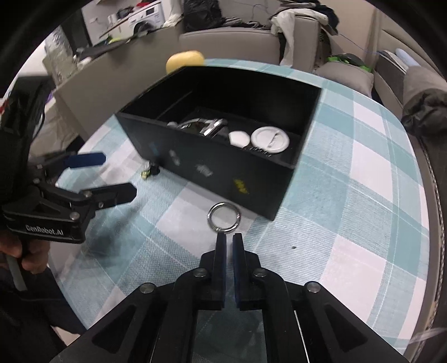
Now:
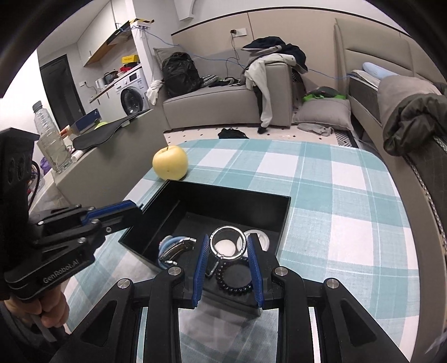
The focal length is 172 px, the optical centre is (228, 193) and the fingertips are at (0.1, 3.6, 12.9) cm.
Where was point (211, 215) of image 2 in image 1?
[224, 110]
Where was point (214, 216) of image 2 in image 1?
[228, 111]
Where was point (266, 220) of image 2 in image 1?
[286, 119]
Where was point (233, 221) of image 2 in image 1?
[249, 117]
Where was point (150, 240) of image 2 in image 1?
[159, 115]
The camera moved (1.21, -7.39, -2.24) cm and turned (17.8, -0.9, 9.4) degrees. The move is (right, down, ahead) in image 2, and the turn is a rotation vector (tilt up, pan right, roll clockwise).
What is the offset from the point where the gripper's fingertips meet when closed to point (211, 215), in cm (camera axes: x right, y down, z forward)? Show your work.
Same point in image 1: (224, 110)
Lens distortion: too large to triangulate
Estimated depth ≈ 25.6 cm
Right of the camera = (x - centre x) * depth / focal length = (211 - 228) * 25.6 / 172 = -2.5 cm
Down from the camera = (y - centre y) * depth / focal length = (215 - 193) * 25.6 / 172 = 3.3 cm
From the fingertips = (right, down, depth) - fingertips = (-2.5, 3.3, 25.6) - (0.1, 3.6, 12.9) = (-2.6, -0.3, 12.7) cm
Between the fingers? no
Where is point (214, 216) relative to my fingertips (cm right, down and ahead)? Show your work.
Same point in image 1: (228, 111)
Lens distortion: too large to triangulate
Estimated depth ≈ 25.5 cm
Right of the camera = (x - centre x) * depth / focal length = (214 - 228) * 25.5 / 172 = -2.1 cm
Down from the camera = (y - centre y) * depth / focal length = (216 - 193) * 25.5 / 172 = 3.4 cm
From the fingertips = (right, down, depth) - fingertips = (-2.1, 3.4, 25.5) - (0.1, 3.6, 12.9) = (-2.2, -0.2, 12.6) cm
Between the fingers? no
